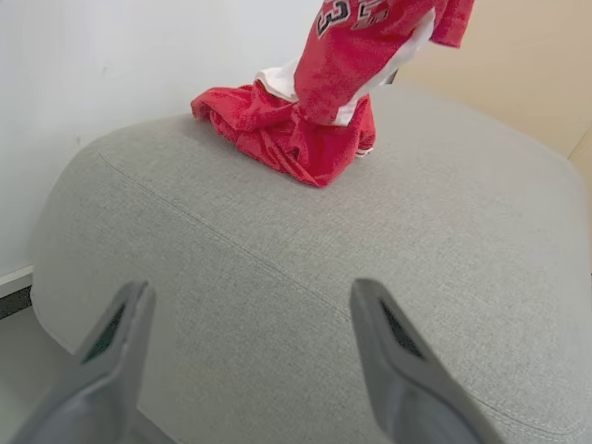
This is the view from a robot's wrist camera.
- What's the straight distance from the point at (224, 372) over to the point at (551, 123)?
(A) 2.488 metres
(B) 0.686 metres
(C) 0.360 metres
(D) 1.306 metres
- (D) 1.306 metres
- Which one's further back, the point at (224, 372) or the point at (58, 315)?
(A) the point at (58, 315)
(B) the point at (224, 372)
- (A) the point at (58, 315)
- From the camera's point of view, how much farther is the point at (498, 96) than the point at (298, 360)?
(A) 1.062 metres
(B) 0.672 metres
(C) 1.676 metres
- (A) 1.062 metres
